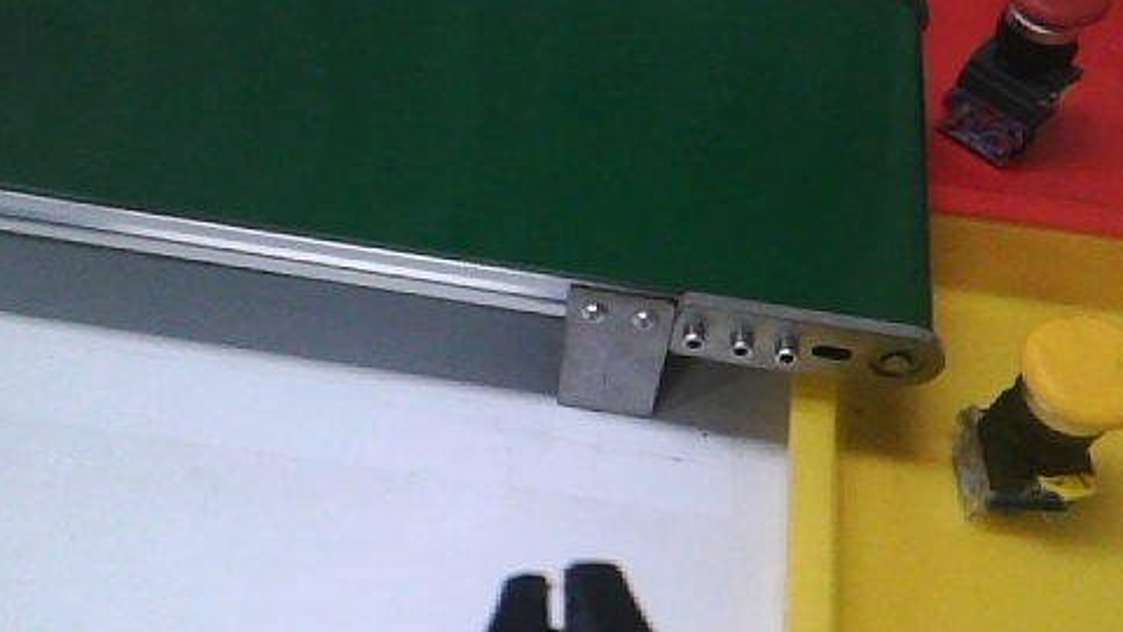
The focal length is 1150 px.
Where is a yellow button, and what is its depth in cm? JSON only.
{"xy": [1086, 373], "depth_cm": 33.0}
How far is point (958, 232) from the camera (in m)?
0.425
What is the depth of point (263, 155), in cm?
36.5
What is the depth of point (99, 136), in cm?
36.6
